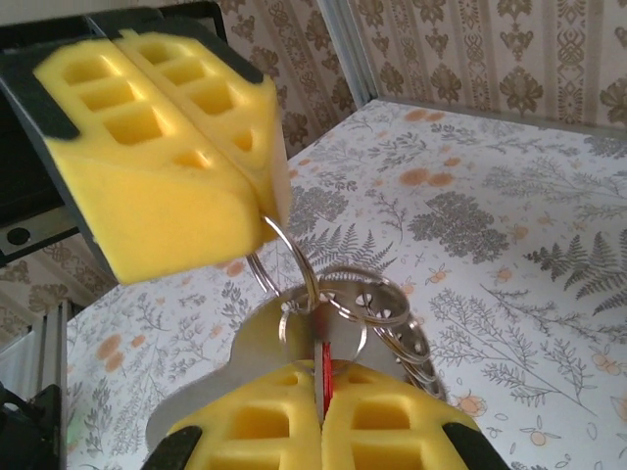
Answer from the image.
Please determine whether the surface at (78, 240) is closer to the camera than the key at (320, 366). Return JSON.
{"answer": false}
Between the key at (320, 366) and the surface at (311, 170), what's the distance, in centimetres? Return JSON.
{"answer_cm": 60.9}
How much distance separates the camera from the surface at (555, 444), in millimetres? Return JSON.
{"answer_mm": 259}
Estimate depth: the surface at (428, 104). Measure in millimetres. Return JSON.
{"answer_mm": 700}
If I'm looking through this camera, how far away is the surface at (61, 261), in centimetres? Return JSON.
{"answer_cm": 67.0}
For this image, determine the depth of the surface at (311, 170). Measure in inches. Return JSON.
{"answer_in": 26.5}
